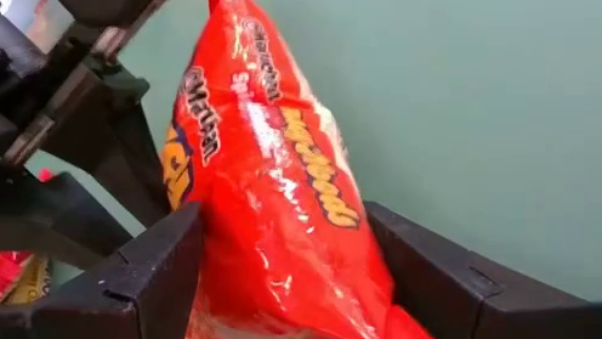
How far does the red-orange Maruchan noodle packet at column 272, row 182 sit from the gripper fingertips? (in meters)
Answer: The fingertips are 0.018 m from the red-orange Maruchan noodle packet at column 272, row 182.
